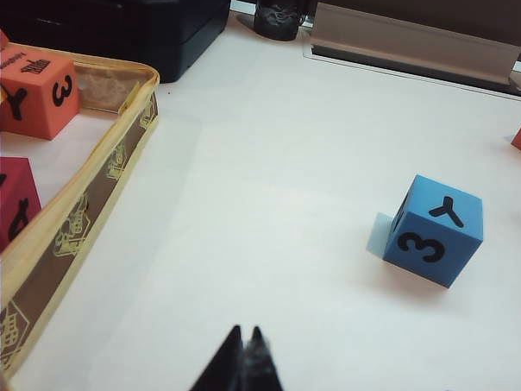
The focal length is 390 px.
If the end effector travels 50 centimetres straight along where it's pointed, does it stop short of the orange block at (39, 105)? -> no
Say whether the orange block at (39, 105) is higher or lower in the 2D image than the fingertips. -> higher
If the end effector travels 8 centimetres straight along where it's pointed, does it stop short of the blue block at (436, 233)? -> yes
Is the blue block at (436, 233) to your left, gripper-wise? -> no
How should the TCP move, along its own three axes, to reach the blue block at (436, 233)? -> right by 11.0 centimetres, then down by 7.7 centimetres, then forward by 15.1 centimetres
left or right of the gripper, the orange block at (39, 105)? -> left
